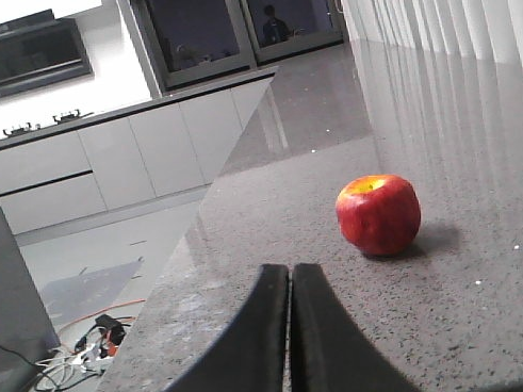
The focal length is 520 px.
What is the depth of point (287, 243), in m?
0.548
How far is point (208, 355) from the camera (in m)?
0.085
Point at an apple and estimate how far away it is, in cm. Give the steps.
Location: (378, 206)
Edge pixels: (337, 215), (420, 215)
Size in pixels = 420 - 337 = 83 px
Actual size ~ 6.9 cm
Distance from the camera = focal length * actual size / size in pixels = 520 * 6.9 / 83 = 43.2 cm
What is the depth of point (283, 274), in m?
0.116
